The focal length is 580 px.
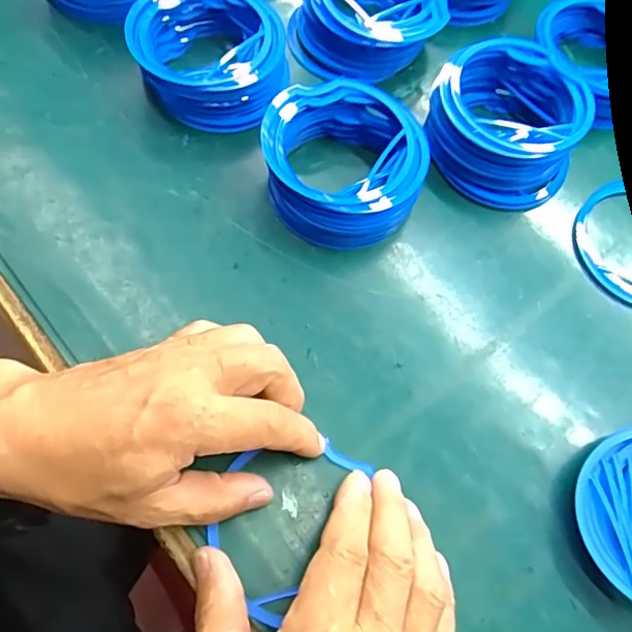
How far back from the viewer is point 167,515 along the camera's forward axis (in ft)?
0.862

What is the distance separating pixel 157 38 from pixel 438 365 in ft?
0.966

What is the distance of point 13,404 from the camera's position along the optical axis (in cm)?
25.0

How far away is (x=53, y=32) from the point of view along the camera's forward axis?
40.9cm

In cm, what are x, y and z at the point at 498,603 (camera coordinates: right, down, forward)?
(9.2, 14.5, 29.0)

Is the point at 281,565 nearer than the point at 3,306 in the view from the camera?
Yes

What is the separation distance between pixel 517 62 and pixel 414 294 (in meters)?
0.186

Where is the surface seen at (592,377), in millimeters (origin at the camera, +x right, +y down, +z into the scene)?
(164, 37, 342)

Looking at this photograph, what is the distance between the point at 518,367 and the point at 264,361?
158mm

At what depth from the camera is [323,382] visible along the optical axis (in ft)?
1.074

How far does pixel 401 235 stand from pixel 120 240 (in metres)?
0.175

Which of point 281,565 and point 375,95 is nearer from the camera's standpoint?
point 281,565

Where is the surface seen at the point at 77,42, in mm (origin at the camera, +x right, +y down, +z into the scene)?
(-169, -194, 409)

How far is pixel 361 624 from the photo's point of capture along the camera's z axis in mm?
238

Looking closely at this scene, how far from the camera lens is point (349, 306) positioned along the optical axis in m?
0.349

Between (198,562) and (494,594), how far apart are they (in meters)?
0.149

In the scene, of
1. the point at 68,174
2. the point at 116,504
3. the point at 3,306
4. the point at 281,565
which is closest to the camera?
the point at 116,504

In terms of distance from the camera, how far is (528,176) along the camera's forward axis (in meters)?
0.379

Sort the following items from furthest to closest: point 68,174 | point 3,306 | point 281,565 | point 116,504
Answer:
point 68,174
point 3,306
point 281,565
point 116,504

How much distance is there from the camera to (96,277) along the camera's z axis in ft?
1.110

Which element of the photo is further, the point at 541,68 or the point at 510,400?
the point at 541,68

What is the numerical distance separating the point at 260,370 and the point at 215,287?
0.089m

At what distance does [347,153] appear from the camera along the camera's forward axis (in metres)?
0.397
